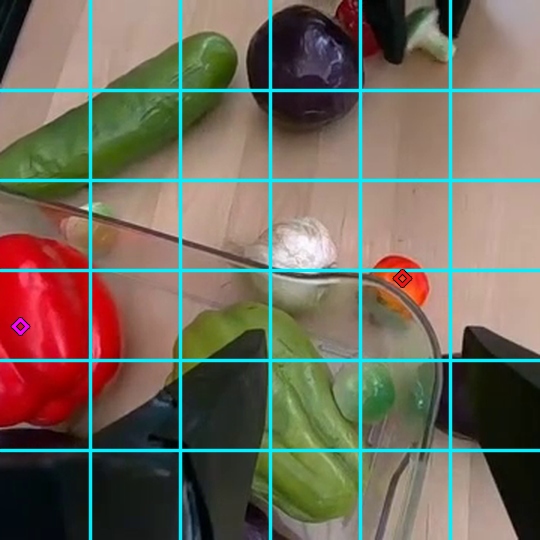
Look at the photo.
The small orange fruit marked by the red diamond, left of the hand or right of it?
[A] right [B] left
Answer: [A]
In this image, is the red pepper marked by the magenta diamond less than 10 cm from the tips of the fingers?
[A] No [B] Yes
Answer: [A]
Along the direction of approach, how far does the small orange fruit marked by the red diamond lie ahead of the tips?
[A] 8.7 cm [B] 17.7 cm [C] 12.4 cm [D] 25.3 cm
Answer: [C]
